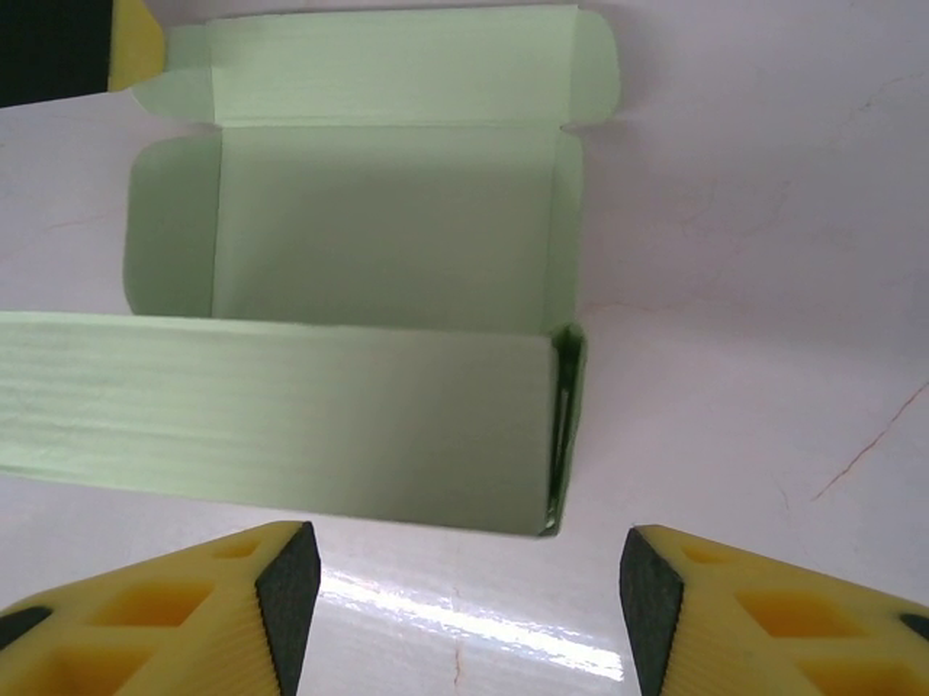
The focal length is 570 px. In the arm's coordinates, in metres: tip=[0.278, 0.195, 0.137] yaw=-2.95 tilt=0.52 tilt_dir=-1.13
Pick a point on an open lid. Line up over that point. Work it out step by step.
Open lid: at (394, 65)
Spot straight below the gripper: (481, 524)
Gap right in the picture ≈ -0.047 m
Gap up in the picture ≈ 0.150 m
Picture right, in the arm's axes = (cos(yaw), sin(yaw)) = (cos(-2.95), sin(-2.95)) = (-0.982, -0.190)
Picture up, in the arm's axes = (-sin(yaw), cos(yaw)) = (0.190, -0.982)
Move = gap right * picture right + gap up * picture up = -0.047 * (-0.982, -0.190) + 0.150 * (0.190, -0.982) = (0.075, -0.138) m
Goal = tip + move = (0.278, 0.195) + (0.075, -0.138) = (0.353, 0.057) m
Length of the move = sqrt(0.075^2 + (-0.138)^2) = 0.157 m
Already lined up (within 0.02 m)? 0.157 >= 0.02, so no
